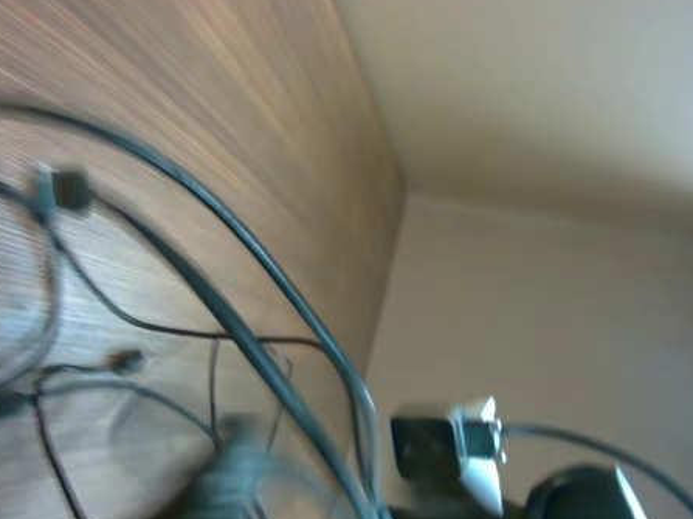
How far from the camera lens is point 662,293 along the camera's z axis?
957 millimetres

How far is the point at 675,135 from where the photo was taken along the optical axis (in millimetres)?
705

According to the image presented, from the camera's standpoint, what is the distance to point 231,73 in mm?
387

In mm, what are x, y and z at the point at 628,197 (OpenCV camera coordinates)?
(505, -111, 905)

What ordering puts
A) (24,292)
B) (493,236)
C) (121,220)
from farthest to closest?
(493,236)
(121,220)
(24,292)

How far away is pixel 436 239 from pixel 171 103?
2.641 ft

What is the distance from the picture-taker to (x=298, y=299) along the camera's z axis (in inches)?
23.93

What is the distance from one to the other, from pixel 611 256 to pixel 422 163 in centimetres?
42.0

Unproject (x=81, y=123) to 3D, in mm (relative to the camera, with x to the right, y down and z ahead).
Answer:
(-142, -73, 265)

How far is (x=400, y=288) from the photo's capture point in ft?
3.500

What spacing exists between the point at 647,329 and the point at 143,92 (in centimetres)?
97.3

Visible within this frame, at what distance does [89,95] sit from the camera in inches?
10.45

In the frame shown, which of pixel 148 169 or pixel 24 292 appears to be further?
pixel 148 169

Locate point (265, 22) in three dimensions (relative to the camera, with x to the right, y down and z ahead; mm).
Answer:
(-68, -199, 419)

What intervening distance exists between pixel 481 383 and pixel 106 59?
89.1cm

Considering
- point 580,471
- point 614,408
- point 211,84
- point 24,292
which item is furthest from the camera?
point 614,408

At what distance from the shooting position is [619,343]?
3.129ft

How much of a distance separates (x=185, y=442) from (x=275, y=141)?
0.281 m

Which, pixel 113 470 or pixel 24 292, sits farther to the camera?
pixel 113 470

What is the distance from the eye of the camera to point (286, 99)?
1.582 feet

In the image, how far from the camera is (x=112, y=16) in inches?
10.65

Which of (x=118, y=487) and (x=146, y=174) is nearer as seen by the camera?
(x=146, y=174)

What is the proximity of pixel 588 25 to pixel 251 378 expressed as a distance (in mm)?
524
